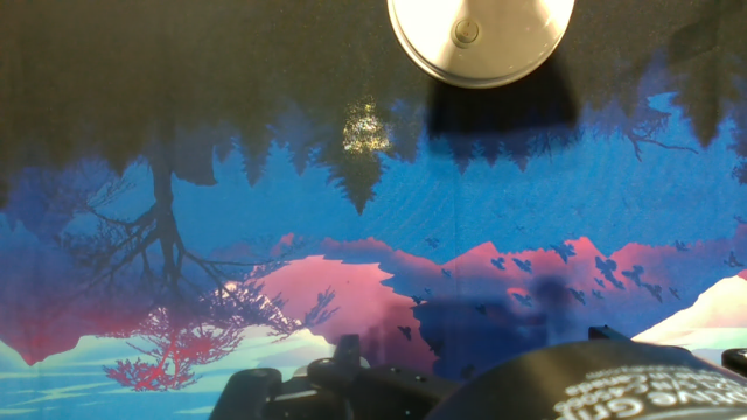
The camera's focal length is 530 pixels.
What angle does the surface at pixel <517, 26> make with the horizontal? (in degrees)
6

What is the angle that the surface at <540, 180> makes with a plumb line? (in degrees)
90

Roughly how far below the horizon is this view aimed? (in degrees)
89

